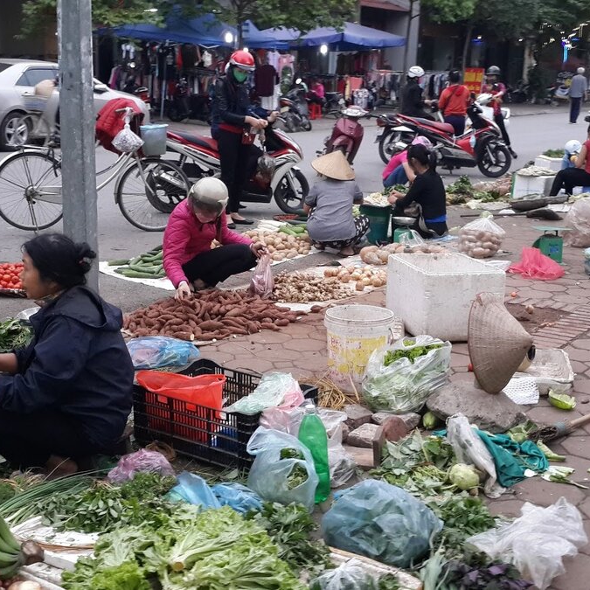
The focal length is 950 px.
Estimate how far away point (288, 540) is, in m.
3.525
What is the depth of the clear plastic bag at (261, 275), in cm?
719.9
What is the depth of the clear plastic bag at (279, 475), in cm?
390.4
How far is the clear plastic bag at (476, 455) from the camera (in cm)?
434.4
